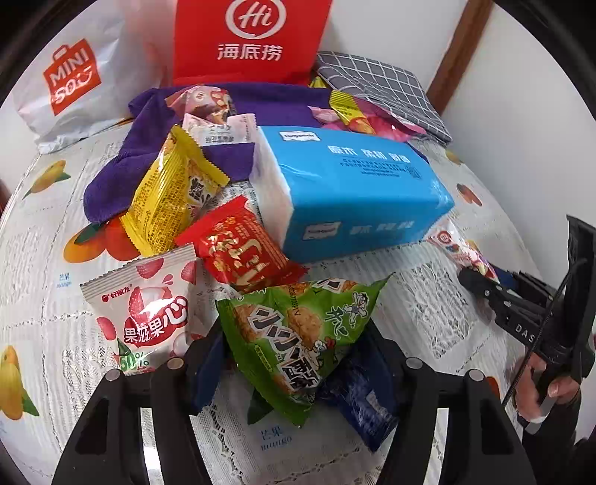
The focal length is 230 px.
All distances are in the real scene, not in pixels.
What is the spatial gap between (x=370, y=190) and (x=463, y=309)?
0.480 ft

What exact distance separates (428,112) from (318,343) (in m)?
0.604

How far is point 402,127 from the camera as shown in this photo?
0.194 metres

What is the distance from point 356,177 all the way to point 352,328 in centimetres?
8.7

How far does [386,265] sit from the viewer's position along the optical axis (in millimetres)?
173

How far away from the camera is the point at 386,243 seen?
0.174m

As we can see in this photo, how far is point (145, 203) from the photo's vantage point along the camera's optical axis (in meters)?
0.118

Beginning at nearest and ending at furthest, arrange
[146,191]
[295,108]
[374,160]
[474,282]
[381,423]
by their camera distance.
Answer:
[381,423]
[146,191]
[374,160]
[474,282]
[295,108]

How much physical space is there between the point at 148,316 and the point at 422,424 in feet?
0.394

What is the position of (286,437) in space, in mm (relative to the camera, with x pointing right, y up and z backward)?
(-4, -93, -93)

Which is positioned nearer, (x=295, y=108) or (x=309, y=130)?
(x=309, y=130)

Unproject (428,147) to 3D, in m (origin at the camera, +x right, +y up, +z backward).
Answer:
(0.278, 0.230, -0.373)

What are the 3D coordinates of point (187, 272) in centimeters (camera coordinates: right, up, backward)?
(-5.7, -0.8, -11.4)

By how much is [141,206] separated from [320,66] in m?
0.396

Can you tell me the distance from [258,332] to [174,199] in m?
0.094

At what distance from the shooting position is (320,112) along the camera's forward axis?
0.271 meters

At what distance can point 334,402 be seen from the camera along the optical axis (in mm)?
109

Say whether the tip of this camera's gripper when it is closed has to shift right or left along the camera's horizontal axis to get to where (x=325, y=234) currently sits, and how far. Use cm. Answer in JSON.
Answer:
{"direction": "right", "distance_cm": 1.9}

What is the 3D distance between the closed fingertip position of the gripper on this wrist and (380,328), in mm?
60

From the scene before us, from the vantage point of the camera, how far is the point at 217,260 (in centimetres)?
12.2

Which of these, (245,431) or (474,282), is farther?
(474,282)

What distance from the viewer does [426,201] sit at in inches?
5.68

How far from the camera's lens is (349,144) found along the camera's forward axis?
0.148 meters

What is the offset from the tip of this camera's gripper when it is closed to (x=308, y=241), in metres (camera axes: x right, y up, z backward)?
(0.009, 0.045, -0.006)

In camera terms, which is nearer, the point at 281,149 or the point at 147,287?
the point at 147,287

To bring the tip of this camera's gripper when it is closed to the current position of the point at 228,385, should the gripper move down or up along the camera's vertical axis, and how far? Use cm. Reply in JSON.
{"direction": "down", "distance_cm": 3.2}

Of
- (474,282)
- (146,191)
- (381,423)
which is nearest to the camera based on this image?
(381,423)
